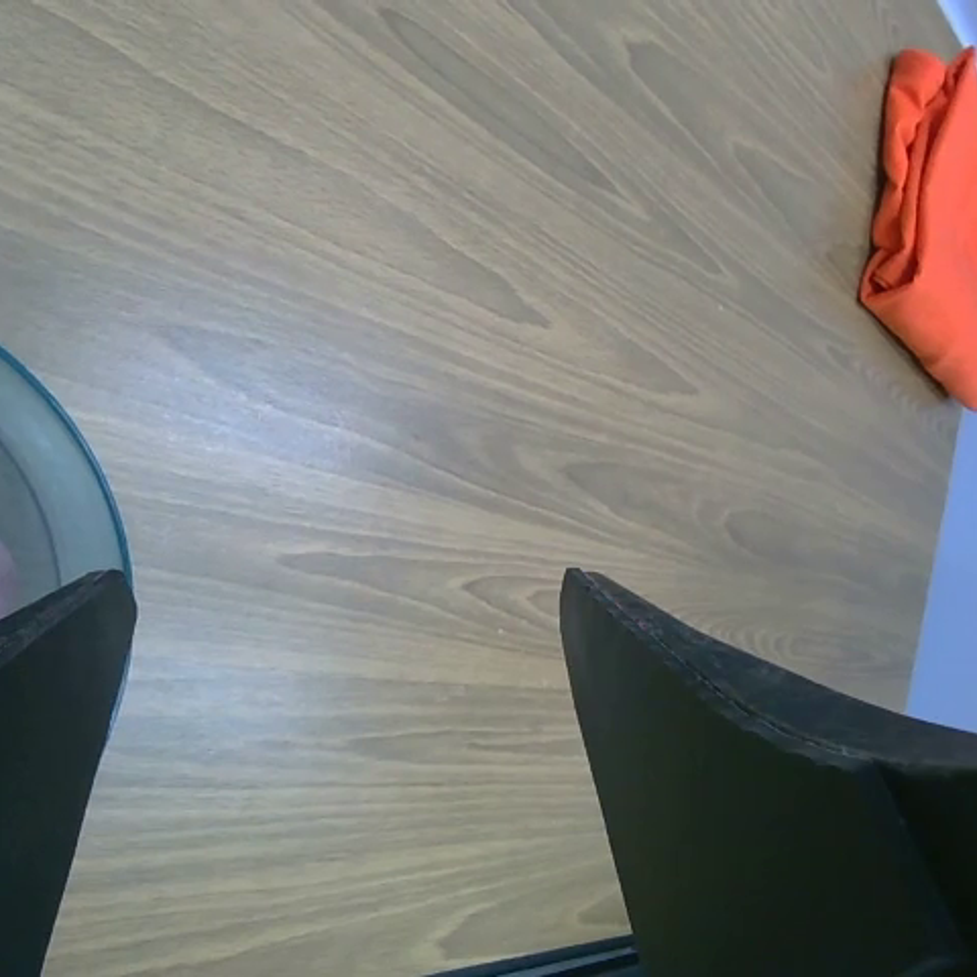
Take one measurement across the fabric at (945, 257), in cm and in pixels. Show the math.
Actual size ≈ 22.9 cm
Opposite edges: (930, 374), (973, 51)
Size in pixels = √((973 − 930)² + (374 − 51)²) = 326 px
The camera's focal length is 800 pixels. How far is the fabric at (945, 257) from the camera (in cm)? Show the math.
Depth = focal length × actual size ÷ size in pixels = 800 × 22.9 ÷ 326 = 56.2 cm
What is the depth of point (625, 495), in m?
0.428
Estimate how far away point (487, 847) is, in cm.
38.8
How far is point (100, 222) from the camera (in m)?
0.250
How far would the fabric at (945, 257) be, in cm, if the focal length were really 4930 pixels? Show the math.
Depth = focal length × actual size ÷ size in pixels = 4930 × 22.9 ÷ 326 = 346.3 cm
